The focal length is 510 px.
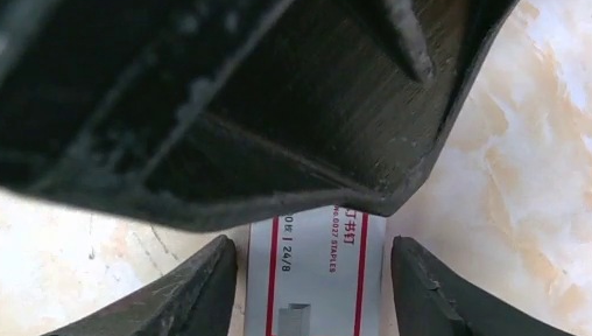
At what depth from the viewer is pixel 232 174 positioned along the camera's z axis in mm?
50

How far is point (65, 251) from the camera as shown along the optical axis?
6.03 inches

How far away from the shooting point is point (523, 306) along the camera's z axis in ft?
0.508

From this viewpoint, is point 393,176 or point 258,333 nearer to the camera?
point 393,176

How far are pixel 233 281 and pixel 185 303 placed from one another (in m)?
0.051

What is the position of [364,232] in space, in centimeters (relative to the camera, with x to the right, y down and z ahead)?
(2.0, 1.8, 14.2)

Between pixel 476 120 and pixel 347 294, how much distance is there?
0.222 ft

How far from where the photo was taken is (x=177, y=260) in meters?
0.154

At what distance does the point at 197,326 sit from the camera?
0.350 ft

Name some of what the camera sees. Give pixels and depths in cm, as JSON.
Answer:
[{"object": "staple carton", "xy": [318, 328], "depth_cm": 14.2}]

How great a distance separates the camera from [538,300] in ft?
0.508

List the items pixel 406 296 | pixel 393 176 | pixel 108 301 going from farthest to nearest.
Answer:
pixel 108 301 → pixel 406 296 → pixel 393 176

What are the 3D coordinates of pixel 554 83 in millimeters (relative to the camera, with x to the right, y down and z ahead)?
(83, -27, 157)

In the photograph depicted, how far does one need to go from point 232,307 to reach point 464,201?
0.255 feet

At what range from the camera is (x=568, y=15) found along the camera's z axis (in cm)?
15.8

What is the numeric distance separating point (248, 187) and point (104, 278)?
11.8cm

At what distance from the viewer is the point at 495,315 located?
3.31 inches

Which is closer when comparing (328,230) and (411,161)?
(411,161)
